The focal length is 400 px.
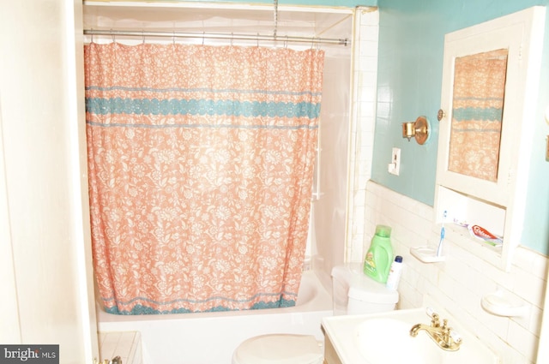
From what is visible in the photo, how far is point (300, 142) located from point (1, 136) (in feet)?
6.69

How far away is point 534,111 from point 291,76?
1513 millimetres

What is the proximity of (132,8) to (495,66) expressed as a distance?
1.94m

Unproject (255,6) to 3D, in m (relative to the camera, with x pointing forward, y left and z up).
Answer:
(2.31, 0.11, 1.01)

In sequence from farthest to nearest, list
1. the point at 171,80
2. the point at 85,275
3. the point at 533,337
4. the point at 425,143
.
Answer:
the point at 171,80 > the point at 425,143 > the point at 533,337 > the point at 85,275

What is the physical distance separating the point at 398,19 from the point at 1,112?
1977mm

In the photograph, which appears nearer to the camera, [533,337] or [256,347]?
[533,337]

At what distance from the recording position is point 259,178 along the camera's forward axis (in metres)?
2.57

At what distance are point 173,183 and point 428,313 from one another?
159 centimetres

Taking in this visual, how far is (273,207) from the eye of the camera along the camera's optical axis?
260 cm

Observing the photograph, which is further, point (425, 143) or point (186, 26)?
point (186, 26)

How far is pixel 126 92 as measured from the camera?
7.82 feet

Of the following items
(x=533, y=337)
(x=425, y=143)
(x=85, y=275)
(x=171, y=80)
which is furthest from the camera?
(x=171, y=80)

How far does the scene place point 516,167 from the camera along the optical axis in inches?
48.0

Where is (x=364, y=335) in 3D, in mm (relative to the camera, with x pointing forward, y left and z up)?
(1609, -357, -611)

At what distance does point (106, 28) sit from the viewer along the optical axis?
2691mm

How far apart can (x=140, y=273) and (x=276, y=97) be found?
1423 mm

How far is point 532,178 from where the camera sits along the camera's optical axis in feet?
3.95

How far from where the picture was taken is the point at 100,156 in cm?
241

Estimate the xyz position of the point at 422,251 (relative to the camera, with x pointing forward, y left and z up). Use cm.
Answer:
(173, -63, -30)

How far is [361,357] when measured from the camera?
1.42 meters

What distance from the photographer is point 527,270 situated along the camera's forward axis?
3.99 feet

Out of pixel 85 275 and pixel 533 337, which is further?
pixel 533 337
